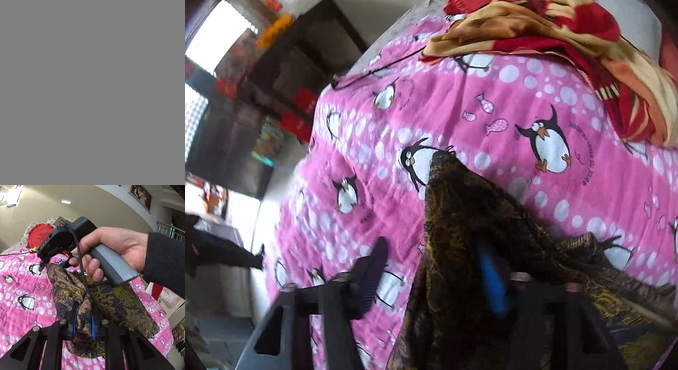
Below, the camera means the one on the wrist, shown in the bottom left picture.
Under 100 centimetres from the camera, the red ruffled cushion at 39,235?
Yes.
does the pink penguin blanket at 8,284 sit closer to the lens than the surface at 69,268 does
Yes.
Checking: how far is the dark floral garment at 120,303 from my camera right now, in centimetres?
29.6 centimetres.
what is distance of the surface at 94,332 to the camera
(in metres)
0.067 metres.
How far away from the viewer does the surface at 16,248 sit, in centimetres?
51.1 centimetres.
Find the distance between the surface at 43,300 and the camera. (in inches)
8.2 inches.
